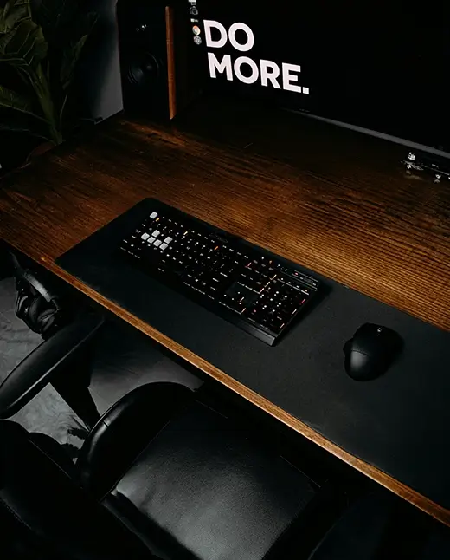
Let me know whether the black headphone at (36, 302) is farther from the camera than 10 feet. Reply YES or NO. NO
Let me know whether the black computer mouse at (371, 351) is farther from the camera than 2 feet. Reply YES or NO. YES
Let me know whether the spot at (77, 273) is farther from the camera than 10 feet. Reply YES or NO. NO
